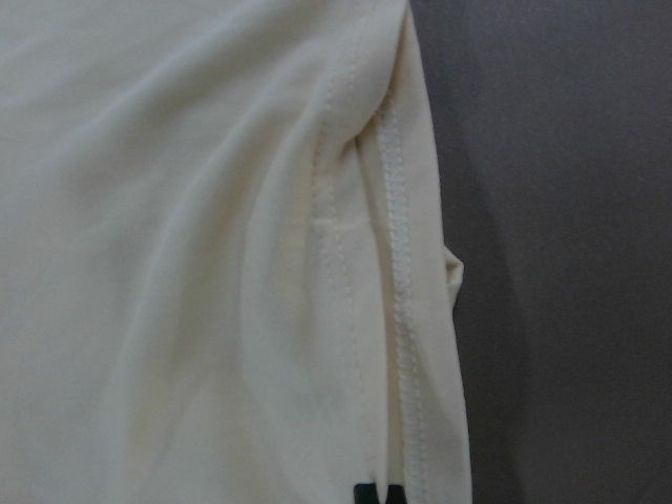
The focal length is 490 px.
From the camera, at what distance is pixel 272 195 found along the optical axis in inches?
6.69

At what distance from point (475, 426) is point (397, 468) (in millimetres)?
29

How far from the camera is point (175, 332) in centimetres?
17.7

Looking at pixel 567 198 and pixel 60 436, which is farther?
pixel 60 436

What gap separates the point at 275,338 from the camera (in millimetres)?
166

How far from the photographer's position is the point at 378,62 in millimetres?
164

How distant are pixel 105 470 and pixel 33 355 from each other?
53 mm

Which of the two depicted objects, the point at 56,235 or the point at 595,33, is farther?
the point at 56,235

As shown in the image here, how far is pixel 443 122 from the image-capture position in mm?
166

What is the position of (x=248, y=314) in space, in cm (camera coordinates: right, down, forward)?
(-3.1, 2.2, 17.0)

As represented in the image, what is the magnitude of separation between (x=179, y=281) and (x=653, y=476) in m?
0.169

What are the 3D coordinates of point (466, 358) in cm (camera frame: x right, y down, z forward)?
(4.3, 3.6, 16.2)

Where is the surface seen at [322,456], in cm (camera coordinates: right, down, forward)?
(-0.5, 6.8, 16.1)

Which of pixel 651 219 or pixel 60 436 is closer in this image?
pixel 651 219

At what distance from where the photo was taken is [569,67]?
0.157 m

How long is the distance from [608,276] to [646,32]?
0.256ft

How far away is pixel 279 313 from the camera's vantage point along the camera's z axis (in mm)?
166

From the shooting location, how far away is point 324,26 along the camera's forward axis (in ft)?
0.566

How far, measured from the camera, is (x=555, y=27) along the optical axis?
0.158m

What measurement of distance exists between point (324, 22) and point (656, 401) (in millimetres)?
166

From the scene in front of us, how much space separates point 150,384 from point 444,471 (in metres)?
0.106
